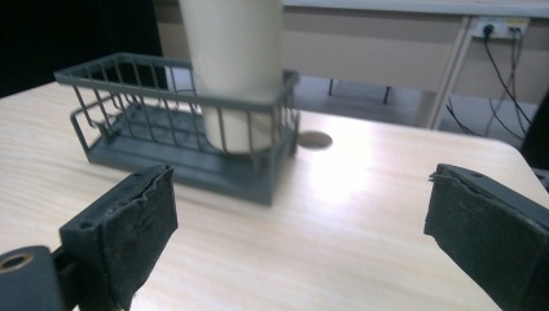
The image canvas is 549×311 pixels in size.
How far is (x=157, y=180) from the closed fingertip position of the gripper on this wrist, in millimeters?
53

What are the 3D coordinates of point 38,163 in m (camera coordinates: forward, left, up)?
(0.328, 0.277, -0.010)

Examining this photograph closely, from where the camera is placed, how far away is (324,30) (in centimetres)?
143.2

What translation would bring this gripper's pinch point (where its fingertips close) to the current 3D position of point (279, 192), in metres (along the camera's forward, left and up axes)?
(0.178, 0.004, -0.032)

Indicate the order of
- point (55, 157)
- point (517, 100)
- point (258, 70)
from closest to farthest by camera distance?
1. point (258, 70)
2. point (55, 157)
3. point (517, 100)

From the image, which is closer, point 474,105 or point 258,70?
point 258,70

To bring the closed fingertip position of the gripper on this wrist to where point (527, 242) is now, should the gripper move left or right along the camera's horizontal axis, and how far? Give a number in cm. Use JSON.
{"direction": "right", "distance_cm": 4.6}

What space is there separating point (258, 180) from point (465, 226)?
211 millimetres

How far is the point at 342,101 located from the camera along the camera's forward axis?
2.141 metres

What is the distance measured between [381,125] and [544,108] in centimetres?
107.3

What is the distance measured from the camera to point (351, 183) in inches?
11.96

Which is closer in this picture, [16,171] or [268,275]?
[268,275]

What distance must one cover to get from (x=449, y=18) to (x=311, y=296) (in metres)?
1.447

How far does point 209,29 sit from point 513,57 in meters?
1.515

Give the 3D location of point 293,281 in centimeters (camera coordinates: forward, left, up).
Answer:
(20.7, -1.4, -9.3)

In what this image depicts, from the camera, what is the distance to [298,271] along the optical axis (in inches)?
8.40

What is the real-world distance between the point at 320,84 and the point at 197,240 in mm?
2351

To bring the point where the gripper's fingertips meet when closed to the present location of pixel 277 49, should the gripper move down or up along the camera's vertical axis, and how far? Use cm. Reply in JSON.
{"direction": "up", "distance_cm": 9.3}

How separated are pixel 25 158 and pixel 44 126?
0.298ft

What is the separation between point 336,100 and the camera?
2.155 meters

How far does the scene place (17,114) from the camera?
0.439 meters

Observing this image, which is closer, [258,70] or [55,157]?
[258,70]

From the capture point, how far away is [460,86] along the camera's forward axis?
135.1 centimetres

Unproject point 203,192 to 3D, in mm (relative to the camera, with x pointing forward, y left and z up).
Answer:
(289, 72, -38)

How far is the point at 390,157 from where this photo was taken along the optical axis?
13.67 inches

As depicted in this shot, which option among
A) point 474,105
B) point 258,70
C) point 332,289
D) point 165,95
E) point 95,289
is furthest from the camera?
point 474,105

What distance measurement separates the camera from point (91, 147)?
32.6 cm
